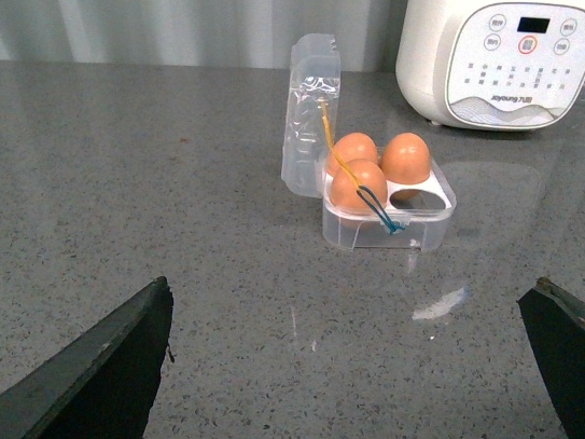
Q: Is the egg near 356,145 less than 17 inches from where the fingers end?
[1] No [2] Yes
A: 2
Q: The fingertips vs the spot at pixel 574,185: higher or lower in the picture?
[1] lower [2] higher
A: 1
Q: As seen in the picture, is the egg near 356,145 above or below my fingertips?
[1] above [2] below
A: 1
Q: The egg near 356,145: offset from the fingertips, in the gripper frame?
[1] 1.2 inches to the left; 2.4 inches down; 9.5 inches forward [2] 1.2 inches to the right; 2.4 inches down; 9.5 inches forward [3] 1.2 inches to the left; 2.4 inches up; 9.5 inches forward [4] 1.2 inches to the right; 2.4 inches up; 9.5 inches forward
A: 2
